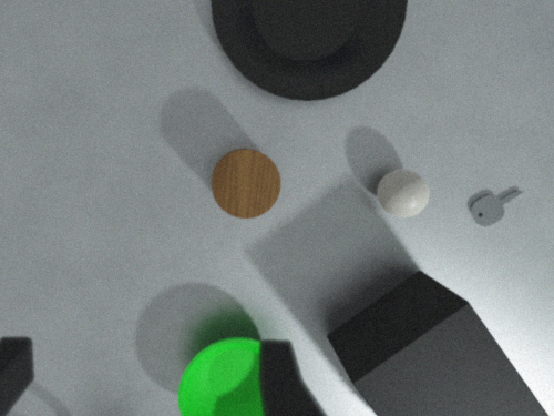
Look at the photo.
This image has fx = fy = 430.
Euclidean distance, fingertips → the ball at (402, 193)? Round it.

~0.30 metres

What is the Euclidean distance from the gripper fingertips to the key at (490, 208)? Round it.

~0.38 metres

The bowl at (225, 397) is the target. How far do I shift sideways and vertically to align? Round it.

right by 0.02 metres, down by 0.20 metres

Estimate the straight-line distance from the gripper tips to the cylinder at (245, 183). Round it.

~0.25 metres

Are the gripper fingertips closer than 0.1 metres to the box at (445, 386)?

no

fingertips to the point at (382, 407), full move in tool frame pls
Round it.

right by 0.13 metres, down by 0.16 metres, forward by 0.21 metres

How much does the wrist need to advance for the fingertips to be even with the bowl at (225, 397)? Round it.

~0.28 metres

